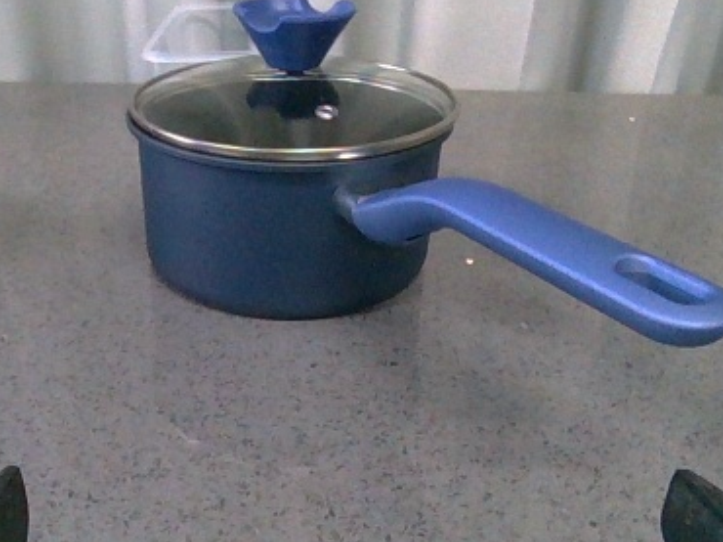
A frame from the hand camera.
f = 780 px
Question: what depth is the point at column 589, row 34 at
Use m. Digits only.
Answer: 0.816

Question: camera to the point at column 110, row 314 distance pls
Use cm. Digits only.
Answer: 38.4

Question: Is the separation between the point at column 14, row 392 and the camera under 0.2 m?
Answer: nope

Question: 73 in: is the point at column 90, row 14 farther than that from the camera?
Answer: nope

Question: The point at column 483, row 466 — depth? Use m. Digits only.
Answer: 0.305

